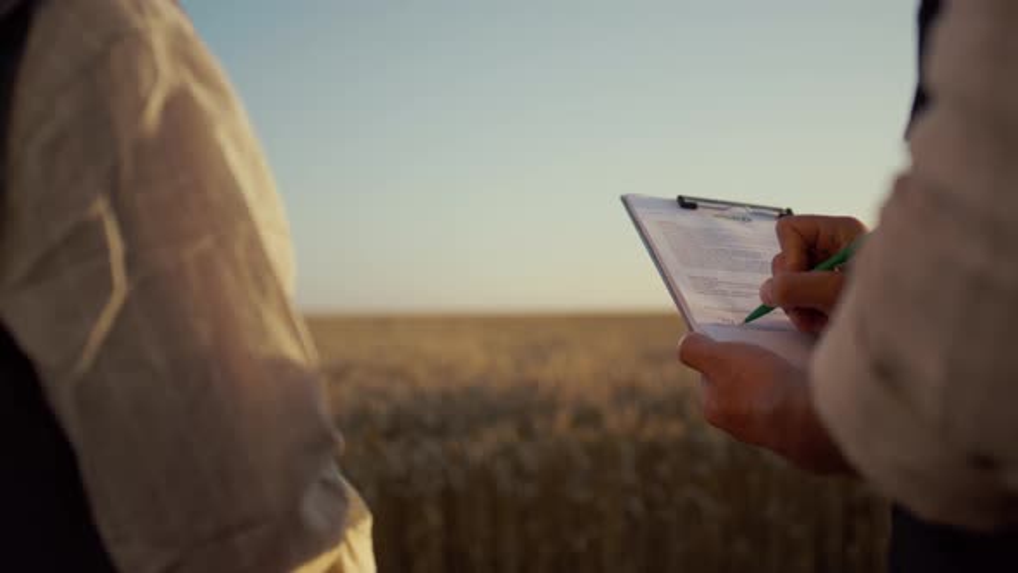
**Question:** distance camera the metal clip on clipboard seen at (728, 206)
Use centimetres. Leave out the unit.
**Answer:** 160.7

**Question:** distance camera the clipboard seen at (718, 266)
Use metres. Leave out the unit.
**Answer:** 1.465

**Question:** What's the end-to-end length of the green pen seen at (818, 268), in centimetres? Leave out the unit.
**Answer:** 13.8

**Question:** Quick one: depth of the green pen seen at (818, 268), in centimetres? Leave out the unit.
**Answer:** 136.3

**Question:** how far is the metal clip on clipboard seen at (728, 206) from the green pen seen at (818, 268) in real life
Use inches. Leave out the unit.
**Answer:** 10.2

